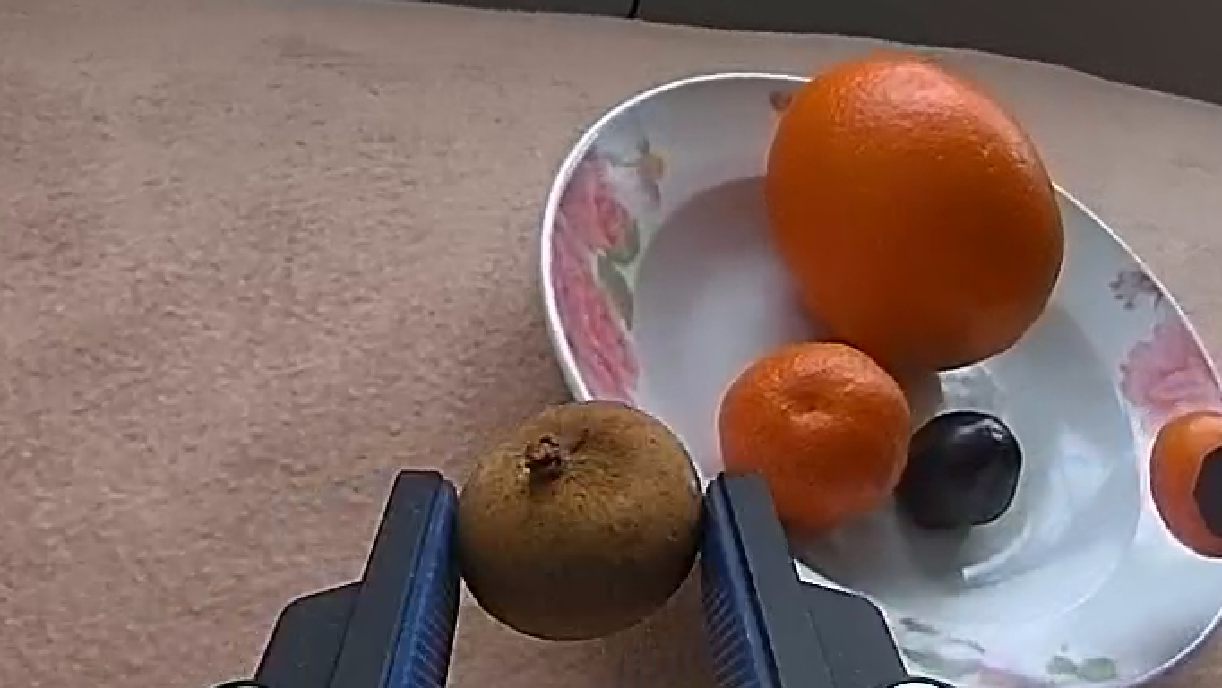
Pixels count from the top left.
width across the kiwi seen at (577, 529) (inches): 1.0
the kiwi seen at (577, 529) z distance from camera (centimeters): 10.8
